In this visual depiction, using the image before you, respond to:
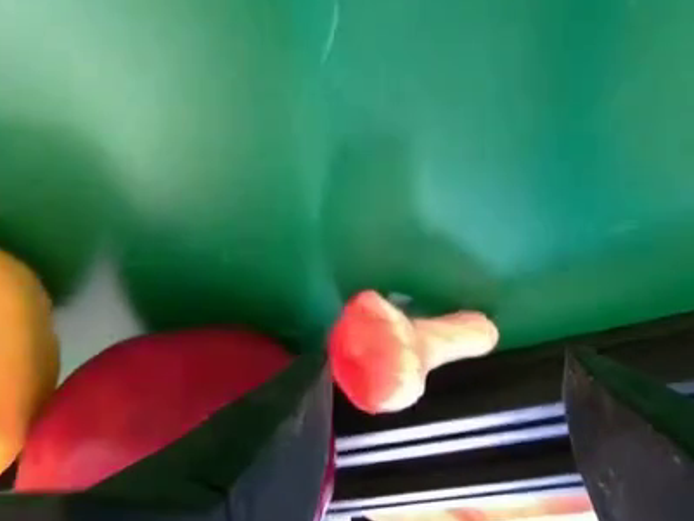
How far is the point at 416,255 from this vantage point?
0.115m

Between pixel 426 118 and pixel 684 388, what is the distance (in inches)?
3.42

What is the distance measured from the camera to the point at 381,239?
0.370 ft

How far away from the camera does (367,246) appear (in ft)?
0.377

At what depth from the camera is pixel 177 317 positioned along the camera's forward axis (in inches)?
5.70

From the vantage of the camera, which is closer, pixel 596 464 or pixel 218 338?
pixel 596 464

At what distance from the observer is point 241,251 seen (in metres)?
0.121

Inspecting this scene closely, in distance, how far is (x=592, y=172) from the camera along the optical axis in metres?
0.092

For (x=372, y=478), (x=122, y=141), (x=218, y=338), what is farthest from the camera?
(x=372, y=478)

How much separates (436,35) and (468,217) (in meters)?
0.036

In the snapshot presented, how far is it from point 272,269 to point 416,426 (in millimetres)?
59

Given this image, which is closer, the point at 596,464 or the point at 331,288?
the point at 596,464

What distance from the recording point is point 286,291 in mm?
130

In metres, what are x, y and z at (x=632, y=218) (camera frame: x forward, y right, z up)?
(0.099, 0.053, 0.008)

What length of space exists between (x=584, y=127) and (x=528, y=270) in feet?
0.119

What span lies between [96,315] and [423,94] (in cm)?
10.5

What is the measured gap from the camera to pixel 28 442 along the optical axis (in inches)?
4.57

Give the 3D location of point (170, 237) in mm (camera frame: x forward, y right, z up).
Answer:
(121, -36, 5)

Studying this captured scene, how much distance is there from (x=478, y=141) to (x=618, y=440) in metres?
0.054

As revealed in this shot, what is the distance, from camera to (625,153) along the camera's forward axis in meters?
0.089

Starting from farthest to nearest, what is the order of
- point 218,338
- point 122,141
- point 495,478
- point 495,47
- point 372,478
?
point 372,478, point 495,478, point 218,338, point 122,141, point 495,47

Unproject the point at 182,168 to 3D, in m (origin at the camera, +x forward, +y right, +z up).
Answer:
(0.106, -0.030, 0.017)

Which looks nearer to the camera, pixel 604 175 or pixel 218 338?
pixel 604 175
